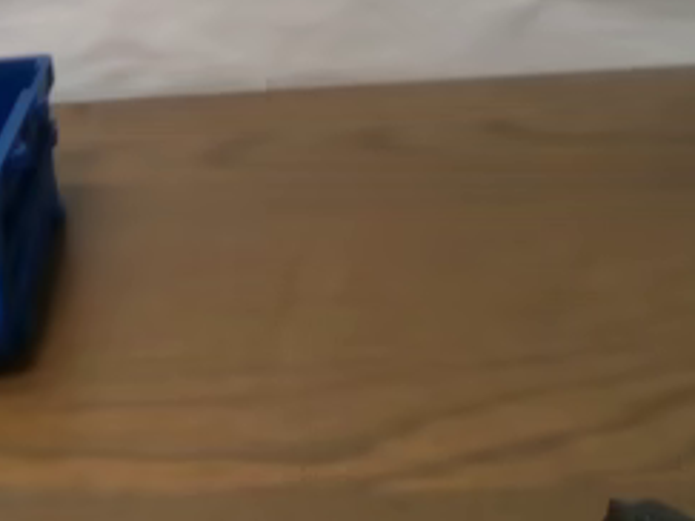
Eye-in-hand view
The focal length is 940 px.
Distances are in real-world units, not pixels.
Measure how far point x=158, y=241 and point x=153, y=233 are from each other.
Roughly 1.0 centimeters.
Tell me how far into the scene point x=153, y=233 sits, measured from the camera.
Roughly 46.5 centimeters.
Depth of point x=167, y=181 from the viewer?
Roughly 51.1 centimeters.
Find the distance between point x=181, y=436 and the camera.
Roughly 34.7 centimeters.
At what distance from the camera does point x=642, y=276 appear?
Roughly 44.3 centimeters.
